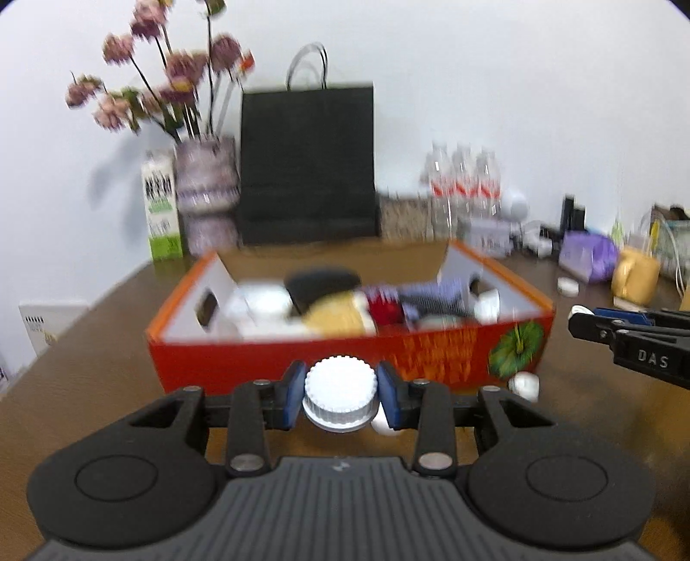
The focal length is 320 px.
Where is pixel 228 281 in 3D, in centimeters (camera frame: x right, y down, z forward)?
(-15.0, -1.0, 40.4)

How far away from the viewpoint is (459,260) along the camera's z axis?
1.377ft

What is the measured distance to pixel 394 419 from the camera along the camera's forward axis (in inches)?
3.93

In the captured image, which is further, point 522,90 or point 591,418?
point 522,90

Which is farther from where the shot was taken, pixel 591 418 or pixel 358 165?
pixel 358 165

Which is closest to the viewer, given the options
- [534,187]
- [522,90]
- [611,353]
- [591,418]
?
[591,418]

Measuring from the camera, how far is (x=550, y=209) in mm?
741

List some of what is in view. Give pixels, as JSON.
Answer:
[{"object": "ribbed white cap", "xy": [340, 382]}]

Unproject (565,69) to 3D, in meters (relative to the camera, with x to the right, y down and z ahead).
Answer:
(0.626, -0.615, 0.578)

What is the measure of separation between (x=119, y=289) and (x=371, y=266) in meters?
0.439

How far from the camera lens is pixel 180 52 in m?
0.379

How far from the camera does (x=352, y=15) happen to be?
53.6cm

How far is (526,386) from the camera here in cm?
24.0

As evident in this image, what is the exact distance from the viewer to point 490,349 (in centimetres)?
23.8

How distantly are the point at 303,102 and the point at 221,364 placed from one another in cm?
51.7

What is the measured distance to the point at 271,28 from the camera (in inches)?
21.20

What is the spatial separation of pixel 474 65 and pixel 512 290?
0.626 meters

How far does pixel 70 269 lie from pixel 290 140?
2.568 feet
